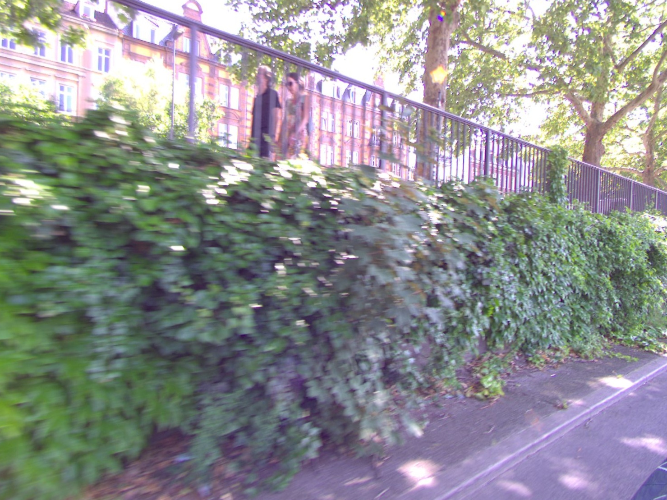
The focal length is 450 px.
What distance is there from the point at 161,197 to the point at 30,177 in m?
0.62

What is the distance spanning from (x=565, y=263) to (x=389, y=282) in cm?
412

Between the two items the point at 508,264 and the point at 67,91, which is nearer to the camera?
the point at 67,91

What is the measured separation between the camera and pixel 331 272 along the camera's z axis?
8.56ft

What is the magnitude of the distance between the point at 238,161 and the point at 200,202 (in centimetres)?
70

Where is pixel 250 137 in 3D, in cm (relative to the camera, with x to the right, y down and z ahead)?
(-57, -74, 304)

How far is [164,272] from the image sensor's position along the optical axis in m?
2.38

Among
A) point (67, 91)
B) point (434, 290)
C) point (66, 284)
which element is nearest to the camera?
point (66, 284)

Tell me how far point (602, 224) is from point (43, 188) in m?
7.51

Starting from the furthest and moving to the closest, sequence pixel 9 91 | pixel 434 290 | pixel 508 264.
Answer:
pixel 508 264, pixel 434 290, pixel 9 91

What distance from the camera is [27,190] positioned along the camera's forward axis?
1842mm

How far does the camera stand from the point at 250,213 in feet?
9.28

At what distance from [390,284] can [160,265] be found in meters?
1.71

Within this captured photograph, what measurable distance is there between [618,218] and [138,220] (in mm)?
7786

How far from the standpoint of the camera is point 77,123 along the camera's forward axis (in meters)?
2.36

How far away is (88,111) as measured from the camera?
7.84 ft

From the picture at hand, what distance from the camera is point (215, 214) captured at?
258cm

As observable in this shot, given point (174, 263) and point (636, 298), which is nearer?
point (174, 263)

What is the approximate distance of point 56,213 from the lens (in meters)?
2.10

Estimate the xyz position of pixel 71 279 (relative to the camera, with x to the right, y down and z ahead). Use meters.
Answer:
(-1.19, 0.13, 1.98)

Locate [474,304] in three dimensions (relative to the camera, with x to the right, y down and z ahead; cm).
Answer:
(142, 53, 461)

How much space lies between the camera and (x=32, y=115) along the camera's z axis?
2.25m

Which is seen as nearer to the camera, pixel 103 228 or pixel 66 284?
pixel 66 284
